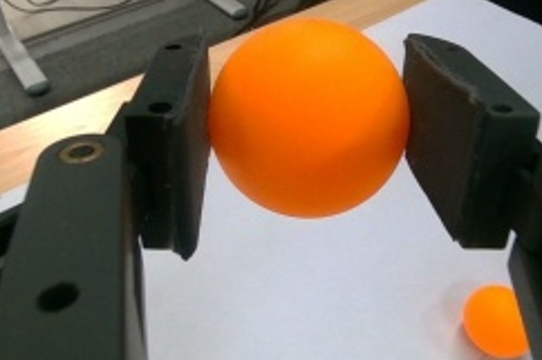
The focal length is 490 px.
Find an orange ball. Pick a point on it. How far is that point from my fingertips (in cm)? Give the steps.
Where the fingertips would meet: pixel (296, 95), depth ≈ 10.8 cm
Orange ball: pixel (310, 119), depth ≈ 10.0 cm
Ahead = object depth - fingertip depth = 10.0 - 10.8 = -0.8 cm
Right of the fingertips ≈ 0.2 cm
Down from the fingertips ≈ 0.5 cm
Distance = √(ahead² + right² + down²) = √((-0.8)² + 0.2² + 0.5²) = 1.0 cm
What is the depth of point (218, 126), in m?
0.11
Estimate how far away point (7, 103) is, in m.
1.49
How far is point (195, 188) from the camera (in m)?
0.09
